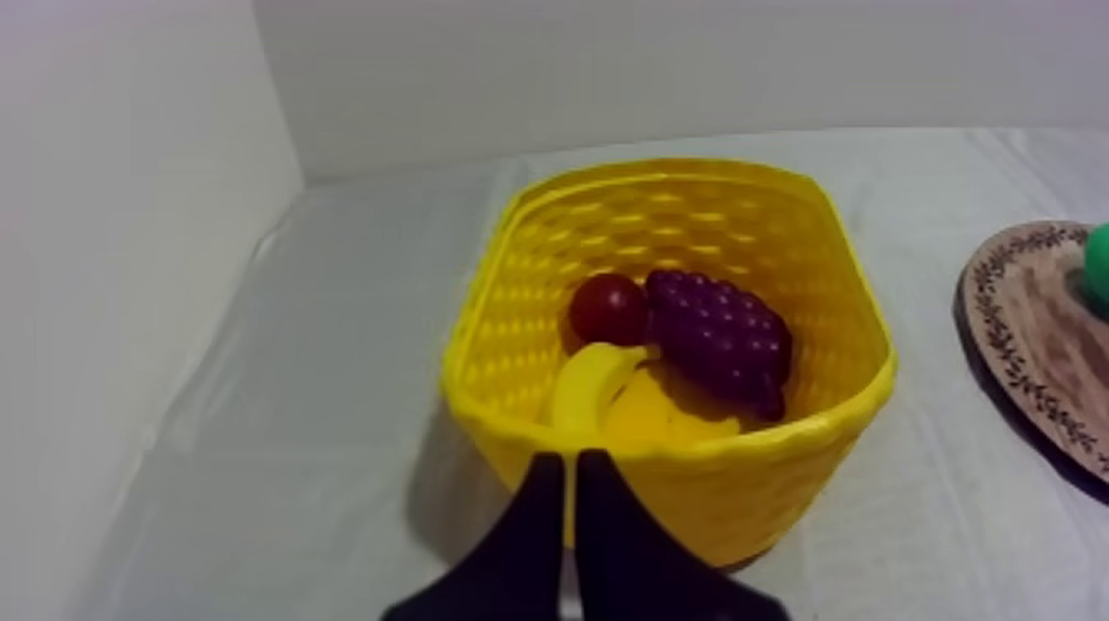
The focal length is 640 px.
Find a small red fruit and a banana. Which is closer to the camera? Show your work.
Small red fruit: at (608, 309), depth ≈ 39.0 cm
Banana: at (589, 388), depth ≈ 34.3 cm
Compare the depths: 34.3 < 39.0
Closer: banana
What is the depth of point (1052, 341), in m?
0.352
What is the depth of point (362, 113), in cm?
69.4
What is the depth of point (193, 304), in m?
0.510
